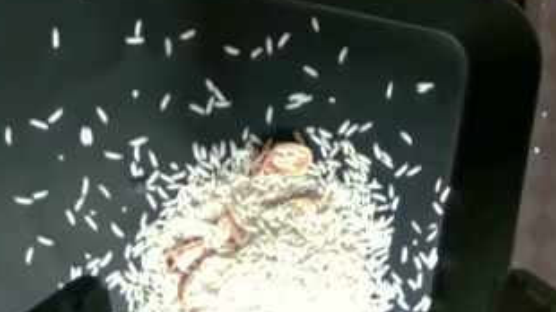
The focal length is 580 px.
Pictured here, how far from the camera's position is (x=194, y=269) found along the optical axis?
227 mm

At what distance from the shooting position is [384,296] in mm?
243

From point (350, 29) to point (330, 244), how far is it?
0.285 feet

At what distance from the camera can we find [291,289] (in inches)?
9.15

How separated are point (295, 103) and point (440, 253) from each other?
87mm

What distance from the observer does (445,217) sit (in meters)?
0.244

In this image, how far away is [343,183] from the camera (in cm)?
23.7

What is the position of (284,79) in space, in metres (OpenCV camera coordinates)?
(0.003, -0.031, 0.233)

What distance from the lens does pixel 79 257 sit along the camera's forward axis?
230mm

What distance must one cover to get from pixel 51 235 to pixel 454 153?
0.538 feet

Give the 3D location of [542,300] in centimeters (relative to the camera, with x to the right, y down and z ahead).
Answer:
(3.5, 1.9, 7.8)

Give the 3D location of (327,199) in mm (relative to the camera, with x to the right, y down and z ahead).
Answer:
(20, 17, 236)

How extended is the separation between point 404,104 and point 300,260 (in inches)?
2.98

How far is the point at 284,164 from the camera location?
0.763 feet

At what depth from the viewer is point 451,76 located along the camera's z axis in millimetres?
241

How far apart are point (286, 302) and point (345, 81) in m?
0.090

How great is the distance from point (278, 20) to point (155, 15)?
4.9 centimetres

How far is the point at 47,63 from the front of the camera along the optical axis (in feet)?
0.735
